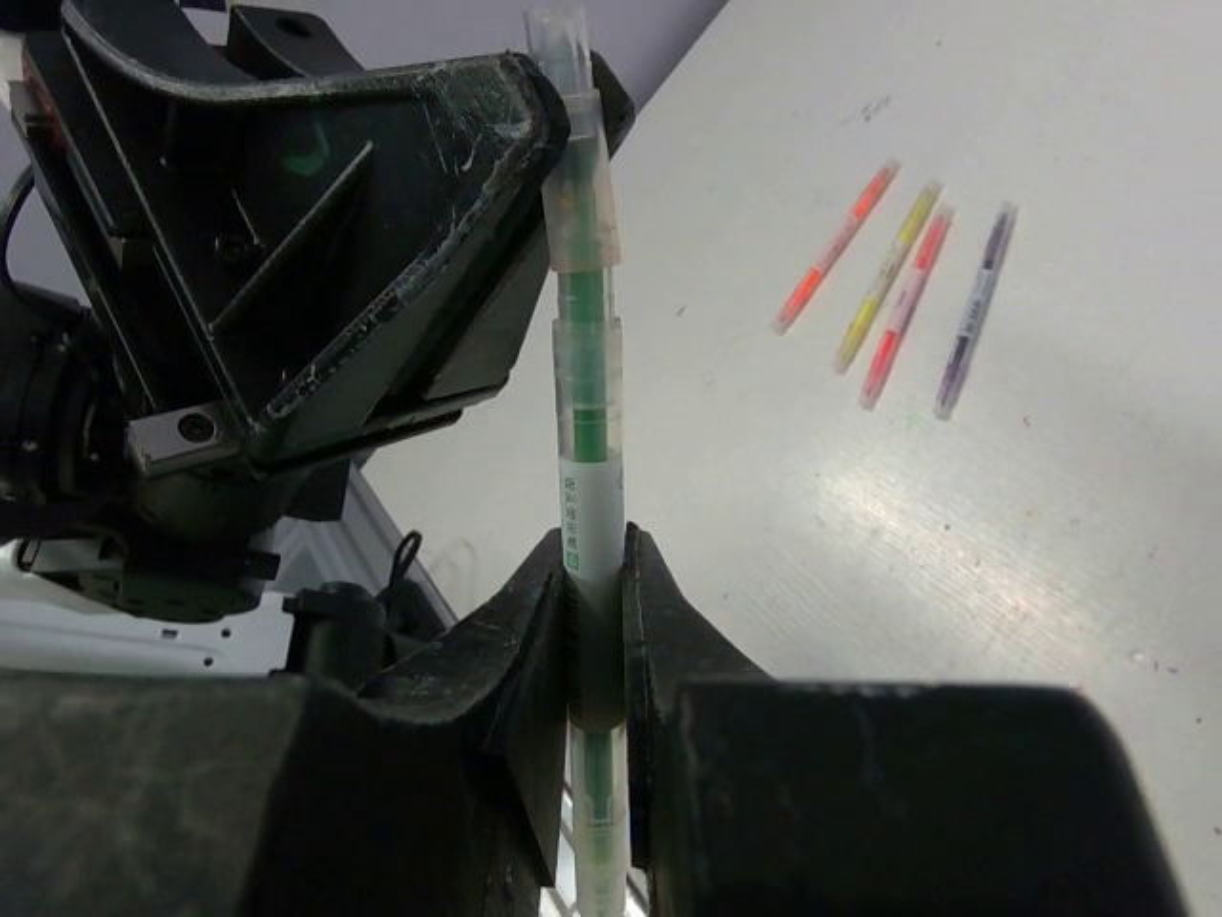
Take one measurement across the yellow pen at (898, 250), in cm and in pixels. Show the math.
Physical span ≈ 15.7 cm
Endpoints: (836, 371), (936, 179)
Span in pixels = √((936 − 836)² + (371 − 179)²) = 216 px
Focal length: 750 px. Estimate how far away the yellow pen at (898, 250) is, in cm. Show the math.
Depth = focal length × physical span ÷ span in pixels = 750 × 15.7 ÷ 216 = 54.5 cm
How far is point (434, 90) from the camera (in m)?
0.103
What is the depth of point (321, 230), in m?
0.126
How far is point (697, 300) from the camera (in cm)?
60.4
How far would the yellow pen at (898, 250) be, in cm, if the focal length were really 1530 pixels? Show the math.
Depth = focal length × physical span ÷ span in pixels = 1530 × 15.7 ÷ 216 = 111.2 cm
